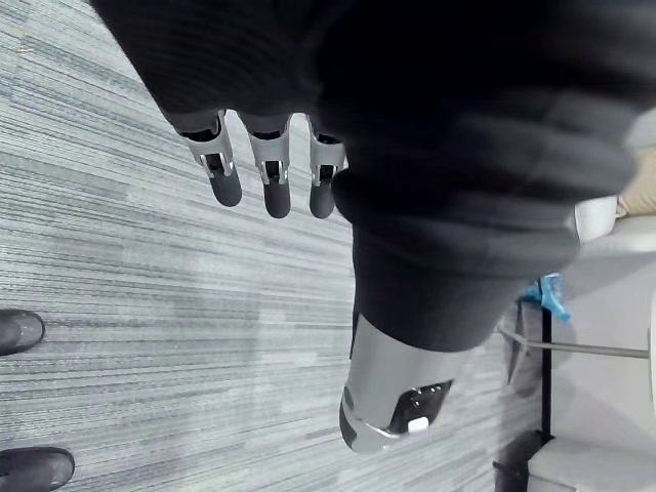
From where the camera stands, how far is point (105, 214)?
1.746 ft

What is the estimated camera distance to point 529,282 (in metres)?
0.082

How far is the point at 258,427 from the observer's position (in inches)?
27.69

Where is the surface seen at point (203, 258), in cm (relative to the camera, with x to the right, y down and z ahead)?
(-27.0, 0.5, 63.5)

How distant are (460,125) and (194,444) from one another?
0.747 metres

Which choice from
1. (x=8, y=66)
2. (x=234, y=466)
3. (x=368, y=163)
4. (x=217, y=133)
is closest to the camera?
(x=368, y=163)

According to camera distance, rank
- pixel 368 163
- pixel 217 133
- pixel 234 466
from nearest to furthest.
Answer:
pixel 368 163, pixel 217 133, pixel 234 466

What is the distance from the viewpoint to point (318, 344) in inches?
32.29

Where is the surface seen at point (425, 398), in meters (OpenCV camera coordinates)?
(0.032, 0.050, 0.109)

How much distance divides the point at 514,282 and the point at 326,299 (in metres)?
0.778

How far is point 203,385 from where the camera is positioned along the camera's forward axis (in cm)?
63.0

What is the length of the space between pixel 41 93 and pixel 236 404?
65.2cm

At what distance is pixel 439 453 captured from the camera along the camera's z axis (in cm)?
117.9

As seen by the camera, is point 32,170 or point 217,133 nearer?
point 217,133

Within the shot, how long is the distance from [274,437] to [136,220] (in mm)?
556

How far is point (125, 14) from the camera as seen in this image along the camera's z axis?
0.061 meters

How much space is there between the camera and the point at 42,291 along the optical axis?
47.9 cm

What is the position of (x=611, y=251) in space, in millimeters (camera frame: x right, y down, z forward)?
(1210, -21, 1356)

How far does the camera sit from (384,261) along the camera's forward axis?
0.272 feet

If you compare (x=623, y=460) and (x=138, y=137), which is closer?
(x=138, y=137)

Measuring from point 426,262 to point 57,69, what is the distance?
0.696 meters

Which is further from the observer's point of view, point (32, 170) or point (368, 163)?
point (32, 170)

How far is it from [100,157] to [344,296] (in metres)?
0.625
